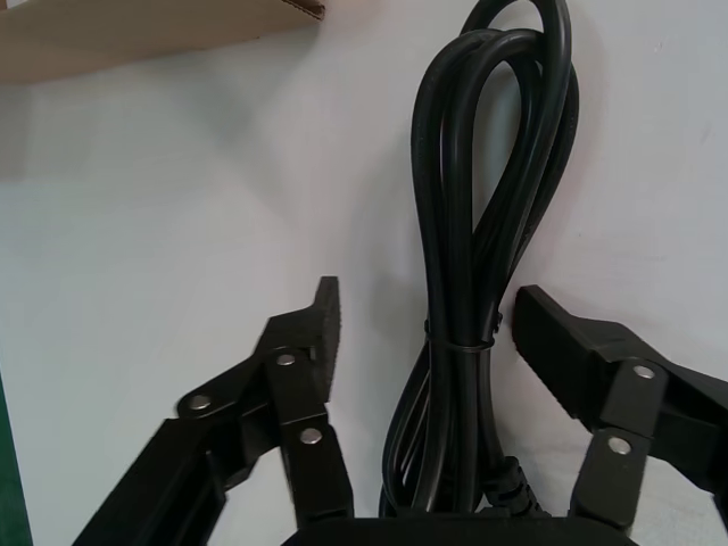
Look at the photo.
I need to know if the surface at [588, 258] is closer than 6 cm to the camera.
No
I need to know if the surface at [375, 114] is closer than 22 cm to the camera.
Yes
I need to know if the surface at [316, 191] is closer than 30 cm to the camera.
Yes
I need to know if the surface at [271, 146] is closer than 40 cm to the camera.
Yes
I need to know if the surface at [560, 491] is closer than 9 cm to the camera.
No
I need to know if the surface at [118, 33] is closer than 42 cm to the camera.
Yes
